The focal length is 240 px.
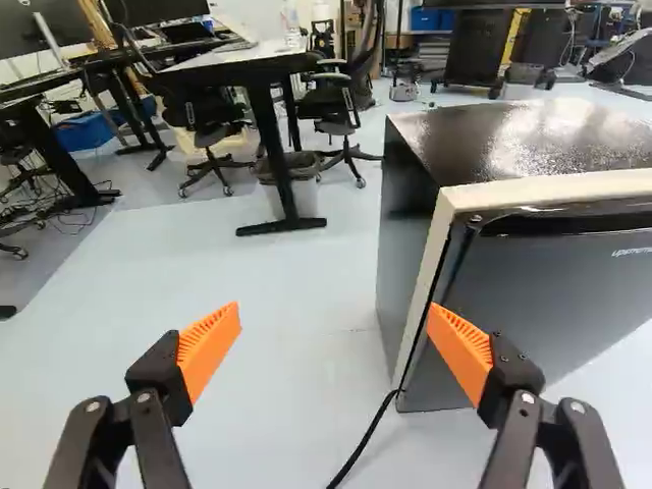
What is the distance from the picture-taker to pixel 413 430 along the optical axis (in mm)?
772

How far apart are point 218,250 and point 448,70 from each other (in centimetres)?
396.8

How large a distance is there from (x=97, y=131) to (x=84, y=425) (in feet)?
15.840

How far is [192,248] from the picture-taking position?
1493 millimetres

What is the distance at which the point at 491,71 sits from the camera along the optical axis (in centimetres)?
321.0

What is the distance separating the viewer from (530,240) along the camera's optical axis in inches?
10.87

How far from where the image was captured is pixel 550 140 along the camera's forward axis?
39.1 centimetres

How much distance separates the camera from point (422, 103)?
3.259 m

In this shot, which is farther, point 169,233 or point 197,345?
point 169,233

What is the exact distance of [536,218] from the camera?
27.2 centimetres

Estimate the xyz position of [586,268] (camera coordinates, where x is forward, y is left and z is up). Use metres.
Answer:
(0.318, -0.333, -0.017)

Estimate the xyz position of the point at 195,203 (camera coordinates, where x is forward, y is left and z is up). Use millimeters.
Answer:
(1863, 1090, 402)

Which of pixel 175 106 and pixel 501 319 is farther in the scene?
pixel 175 106

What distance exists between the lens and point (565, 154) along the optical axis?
354 millimetres

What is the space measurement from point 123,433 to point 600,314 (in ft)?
2.097

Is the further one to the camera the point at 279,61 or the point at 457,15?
the point at 457,15

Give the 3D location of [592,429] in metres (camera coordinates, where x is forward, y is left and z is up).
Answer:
(0.089, -0.098, -0.067)

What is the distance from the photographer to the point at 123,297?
1.257 metres

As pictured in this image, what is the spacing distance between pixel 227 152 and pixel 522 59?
13.646ft

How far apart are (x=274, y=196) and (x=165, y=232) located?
851 mm

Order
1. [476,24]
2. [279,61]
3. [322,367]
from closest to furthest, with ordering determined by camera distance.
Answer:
[279,61], [322,367], [476,24]

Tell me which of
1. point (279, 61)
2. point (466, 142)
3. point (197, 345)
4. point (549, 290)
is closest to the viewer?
point (197, 345)

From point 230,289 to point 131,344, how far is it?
464 millimetres
